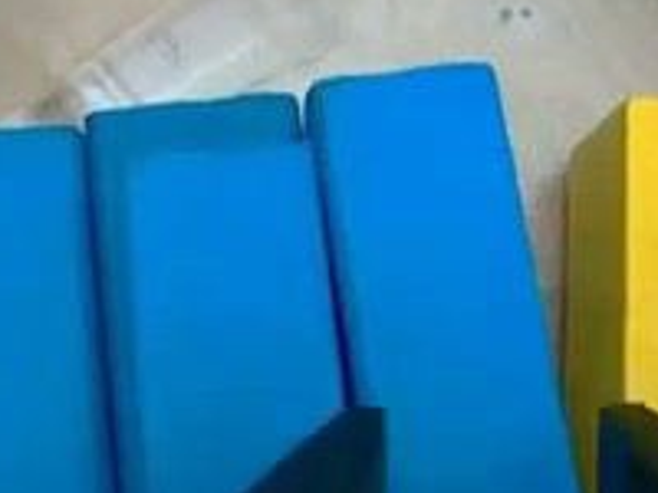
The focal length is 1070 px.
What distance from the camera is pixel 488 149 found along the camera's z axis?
13.5cm

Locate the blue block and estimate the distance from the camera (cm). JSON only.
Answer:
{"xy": [449, 333], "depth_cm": 12.9}

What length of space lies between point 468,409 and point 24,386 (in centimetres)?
5.6

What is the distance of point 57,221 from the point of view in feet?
0.469

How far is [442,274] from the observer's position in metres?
0.131

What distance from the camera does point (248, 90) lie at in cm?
16.8

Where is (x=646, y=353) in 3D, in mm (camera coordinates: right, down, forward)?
(42, 14, 137)

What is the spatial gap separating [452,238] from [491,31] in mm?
55

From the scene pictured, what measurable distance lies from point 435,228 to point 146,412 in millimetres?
41

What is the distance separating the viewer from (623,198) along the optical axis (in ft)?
0.469

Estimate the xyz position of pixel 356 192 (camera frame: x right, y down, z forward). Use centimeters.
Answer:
(0.4, -0.7, 13.2)

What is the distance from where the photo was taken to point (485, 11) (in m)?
0.174

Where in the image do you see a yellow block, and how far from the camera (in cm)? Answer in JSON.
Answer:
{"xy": [646, 297], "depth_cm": 13.9}

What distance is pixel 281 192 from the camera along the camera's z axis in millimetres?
132

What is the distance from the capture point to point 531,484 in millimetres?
125
